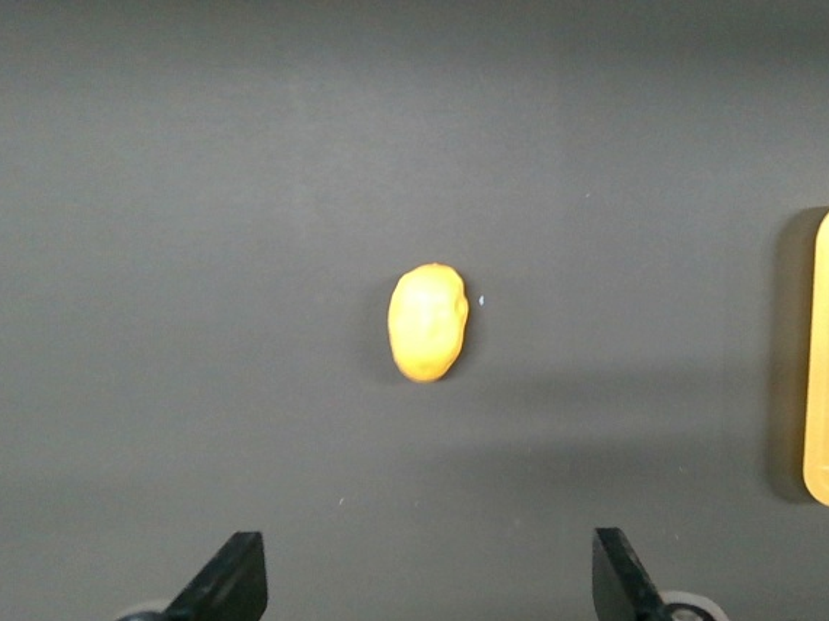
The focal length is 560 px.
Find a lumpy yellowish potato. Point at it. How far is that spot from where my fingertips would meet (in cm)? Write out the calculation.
Where the fingertips would meet: at (430, 567), depth ≈ 16.4 cm
Lumpy yellowish potato: at (427, 312), depth ≈ 42.1 cm
Forward = object depth − fingertip depth = 42.1 − 16.4 = 25.7 cm
Right of the fingertips ≈ -1.9 cm
Down from the fingertips ≈ -9.4 cm
Total distance = √(forward² + right² + down²) = √(25.7² + (-1.9)² + (-9.4)²) = 27.4 cm
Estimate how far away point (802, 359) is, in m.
0.482
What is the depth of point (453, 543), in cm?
50.6
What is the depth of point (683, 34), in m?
0.440
